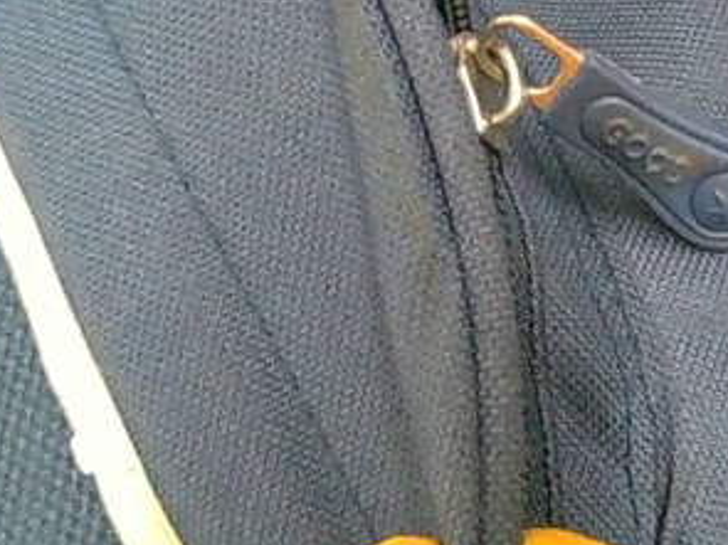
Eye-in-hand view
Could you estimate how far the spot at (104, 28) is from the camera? Depth: 10.9 centimetres.
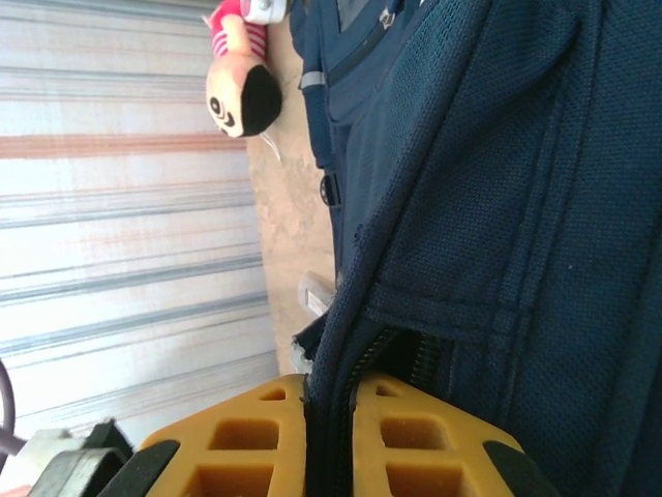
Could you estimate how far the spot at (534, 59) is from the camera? Depth: 7.8 centimetres.
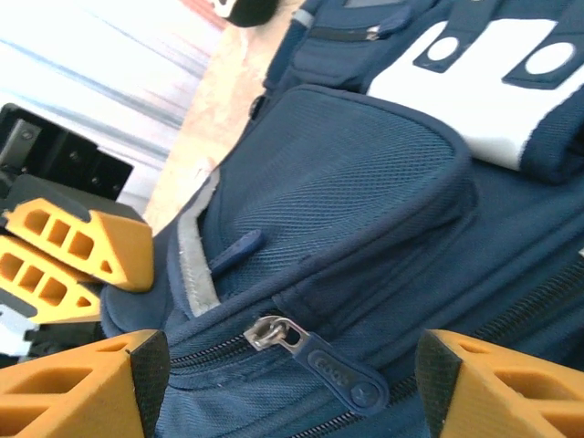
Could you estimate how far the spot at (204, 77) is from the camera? Depth: 67.6 centimetres.
